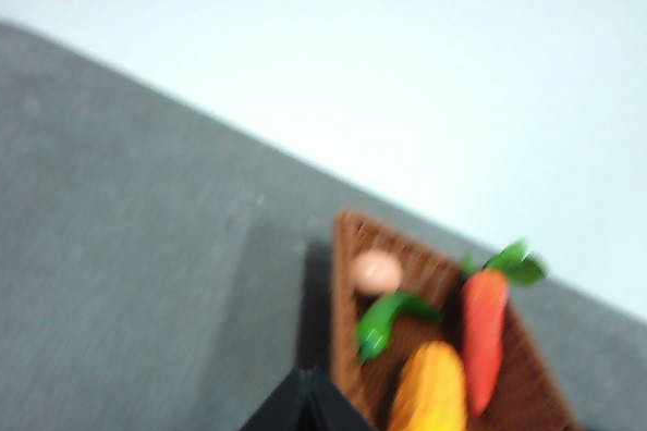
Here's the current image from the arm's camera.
The corn would linger in the frame longest under a pan in which direction, right or left? right
If the image were mirrored left to right before planning, on which side, right or left, would the corn appear? left
Which way should the wrist camera pan, right or left, to push the red-orange carrot out of the image soonest? left
